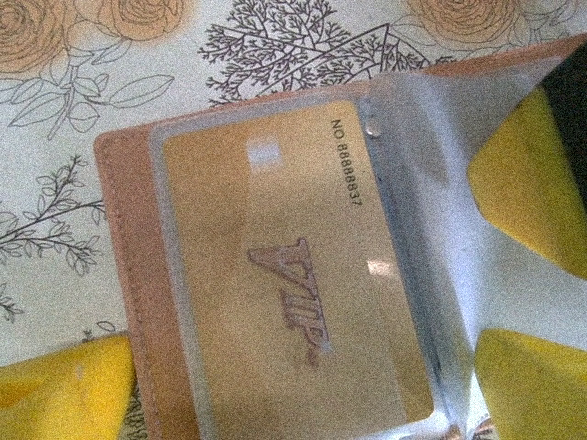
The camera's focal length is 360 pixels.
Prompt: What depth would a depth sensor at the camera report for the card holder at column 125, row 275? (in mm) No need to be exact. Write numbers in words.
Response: Ninety-seven millimetres

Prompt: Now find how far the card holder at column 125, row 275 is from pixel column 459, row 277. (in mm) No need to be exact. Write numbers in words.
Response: Ninety-one millimetres

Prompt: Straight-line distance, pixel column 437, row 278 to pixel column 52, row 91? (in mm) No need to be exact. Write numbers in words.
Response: One hundred twenty-seven millimetres

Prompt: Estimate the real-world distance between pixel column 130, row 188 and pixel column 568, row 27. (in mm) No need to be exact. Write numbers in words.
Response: One hundred forty-nine millimetres

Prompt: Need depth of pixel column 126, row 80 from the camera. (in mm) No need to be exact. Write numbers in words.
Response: One hundred ten millimetres

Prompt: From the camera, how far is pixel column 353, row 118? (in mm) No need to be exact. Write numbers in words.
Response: Ninety-eight millimetres

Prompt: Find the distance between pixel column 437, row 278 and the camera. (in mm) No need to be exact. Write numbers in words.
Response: Ninety-six millimetres

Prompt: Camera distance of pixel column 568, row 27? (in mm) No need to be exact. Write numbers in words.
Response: One hundred nineteen millimetres

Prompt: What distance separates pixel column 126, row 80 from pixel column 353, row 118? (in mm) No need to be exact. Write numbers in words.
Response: Seventy-one millimetres

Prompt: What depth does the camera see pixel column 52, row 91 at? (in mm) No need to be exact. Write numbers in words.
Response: One hundred nine millimetres

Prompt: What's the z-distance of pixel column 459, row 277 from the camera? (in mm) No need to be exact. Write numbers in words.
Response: Ninety-six millimetres

